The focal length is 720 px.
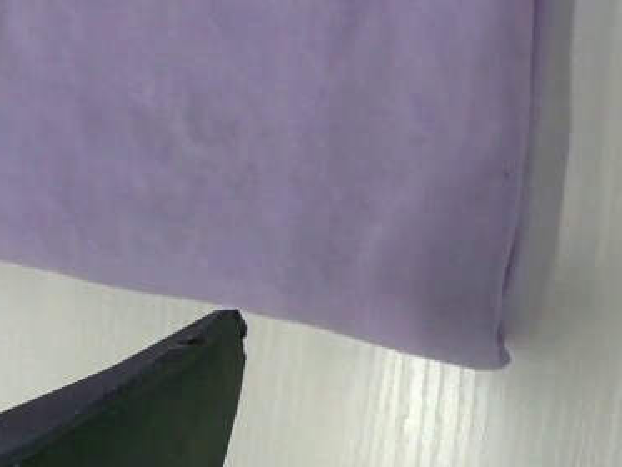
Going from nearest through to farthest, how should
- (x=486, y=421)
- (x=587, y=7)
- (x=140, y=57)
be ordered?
1. (x=587, y=7)
2. (x=486, y=421)
3. (x=140, y=57)

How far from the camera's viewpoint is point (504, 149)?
184 millimetres

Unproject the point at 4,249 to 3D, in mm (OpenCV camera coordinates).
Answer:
(-100, 5, 265)

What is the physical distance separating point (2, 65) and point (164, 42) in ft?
0.217

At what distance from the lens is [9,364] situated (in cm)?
29.1

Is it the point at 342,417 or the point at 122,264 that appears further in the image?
the point at 122,264

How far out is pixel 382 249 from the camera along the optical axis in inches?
8.11

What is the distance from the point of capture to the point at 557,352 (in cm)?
18.1

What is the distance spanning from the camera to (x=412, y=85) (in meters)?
0.197

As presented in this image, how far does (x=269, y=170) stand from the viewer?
22.4 cm

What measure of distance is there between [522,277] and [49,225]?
15.9 cm

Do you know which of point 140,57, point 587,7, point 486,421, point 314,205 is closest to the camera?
point 587,7

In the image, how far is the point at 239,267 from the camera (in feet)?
0.756

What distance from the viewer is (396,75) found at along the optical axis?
0.656 ft

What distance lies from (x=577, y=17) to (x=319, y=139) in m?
0.081

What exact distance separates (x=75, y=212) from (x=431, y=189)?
4.90 inches

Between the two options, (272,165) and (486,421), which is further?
(272,165)

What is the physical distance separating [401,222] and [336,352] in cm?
4.5

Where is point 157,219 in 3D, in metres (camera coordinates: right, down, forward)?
(-0.047, -0.004, 0.245)

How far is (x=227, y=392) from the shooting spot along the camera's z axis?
0.472 ft

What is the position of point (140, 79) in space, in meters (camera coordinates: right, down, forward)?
(-0.053, -0.049, 0.247)

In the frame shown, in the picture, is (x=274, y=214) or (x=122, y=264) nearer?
(x=274, y=214)

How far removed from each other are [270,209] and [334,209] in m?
0.022
